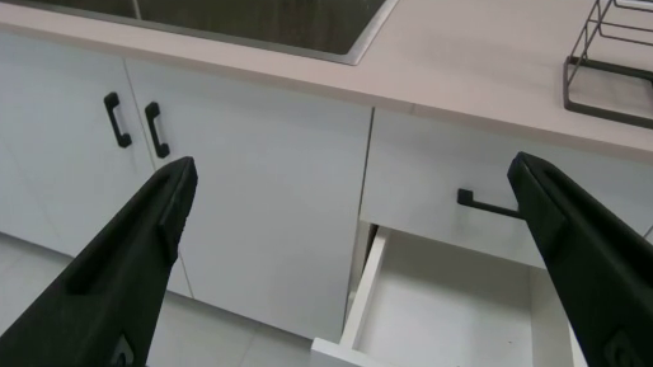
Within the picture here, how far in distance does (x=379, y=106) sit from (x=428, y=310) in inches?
16.64

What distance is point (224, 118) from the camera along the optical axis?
0.633m

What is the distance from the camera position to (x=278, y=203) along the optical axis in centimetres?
71.1

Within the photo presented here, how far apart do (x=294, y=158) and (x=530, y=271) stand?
0.537m

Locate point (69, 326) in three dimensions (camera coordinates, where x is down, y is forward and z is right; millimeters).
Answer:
(25, 71, -44)

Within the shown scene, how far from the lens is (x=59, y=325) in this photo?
0.071 meters

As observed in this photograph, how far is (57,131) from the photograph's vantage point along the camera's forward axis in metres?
0.778

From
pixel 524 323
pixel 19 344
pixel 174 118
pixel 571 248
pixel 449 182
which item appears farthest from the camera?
pixel 524 323

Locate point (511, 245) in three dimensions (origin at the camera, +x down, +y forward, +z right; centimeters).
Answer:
(9.3, 61.9, 27.6)

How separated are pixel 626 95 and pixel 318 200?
1.486 ft

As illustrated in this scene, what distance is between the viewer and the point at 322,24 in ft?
3.050

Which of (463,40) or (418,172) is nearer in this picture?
(418,172)

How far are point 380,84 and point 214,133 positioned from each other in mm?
277

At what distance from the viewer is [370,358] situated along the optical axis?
51.3 cm

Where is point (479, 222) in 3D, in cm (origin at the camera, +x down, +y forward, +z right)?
(5.8, 61.1, 22.5)

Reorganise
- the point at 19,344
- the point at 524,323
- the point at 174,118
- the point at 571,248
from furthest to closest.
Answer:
the point at 524,323, the point at 174,118, the point at 571,248, the point at 19,344

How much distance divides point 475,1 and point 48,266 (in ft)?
4.147

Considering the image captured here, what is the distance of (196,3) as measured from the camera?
99.8 cm

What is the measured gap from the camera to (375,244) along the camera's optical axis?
69.3cm

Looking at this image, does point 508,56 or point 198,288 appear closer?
point 508,56

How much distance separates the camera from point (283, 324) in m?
0.940

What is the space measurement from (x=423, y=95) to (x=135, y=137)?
1.614ft

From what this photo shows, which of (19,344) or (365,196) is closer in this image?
(19,344)
